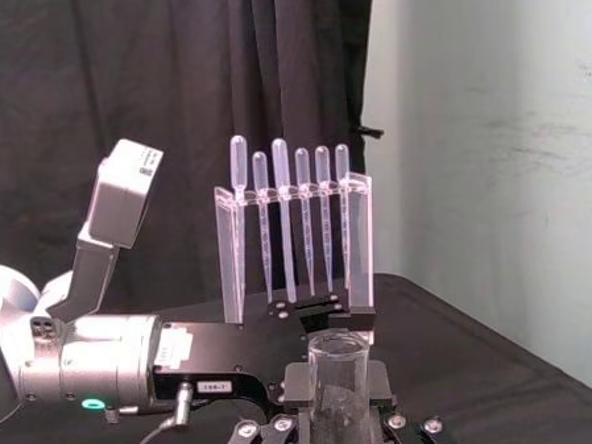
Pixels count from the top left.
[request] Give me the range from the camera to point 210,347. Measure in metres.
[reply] approx. 0.334 m
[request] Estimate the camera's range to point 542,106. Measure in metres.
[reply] approx. 0.804 m
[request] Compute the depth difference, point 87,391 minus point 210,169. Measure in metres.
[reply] approx. -0.793 m
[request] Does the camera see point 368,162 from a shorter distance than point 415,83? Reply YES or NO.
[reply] NO
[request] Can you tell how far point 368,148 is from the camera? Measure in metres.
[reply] approx. 1.393 m
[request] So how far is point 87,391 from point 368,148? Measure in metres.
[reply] approx. 1.166 m
